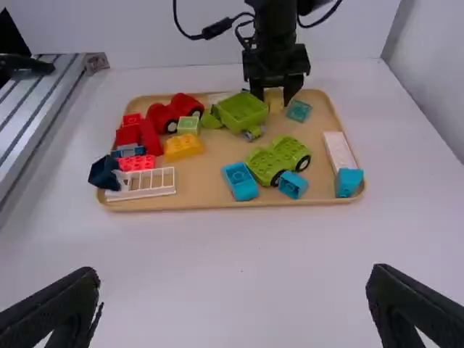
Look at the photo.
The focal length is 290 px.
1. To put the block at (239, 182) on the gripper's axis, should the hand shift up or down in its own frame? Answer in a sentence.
In the end effector's frame, the vertical direction toward the block at (239, 182) is down.
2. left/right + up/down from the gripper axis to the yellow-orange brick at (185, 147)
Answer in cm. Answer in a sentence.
To line the gripper up with the yellow-orange brick at (185, 147) in its own frame, it should move 7.5 centimeters to the left and 7.7 centimeters down.
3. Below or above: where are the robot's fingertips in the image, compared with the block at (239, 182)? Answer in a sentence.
The robot's fingertips appear below the block at (239, 182) in the image.
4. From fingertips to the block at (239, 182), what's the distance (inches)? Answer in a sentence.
From the end effector fingertips to the block at (239, 182) it is 11.7 inches.
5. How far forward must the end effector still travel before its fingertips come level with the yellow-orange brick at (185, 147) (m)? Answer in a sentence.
Counting only the direction the gripper points, the yellow-orange brick at (185, 147) is ahead of the jaw tips by 0.343 meters.
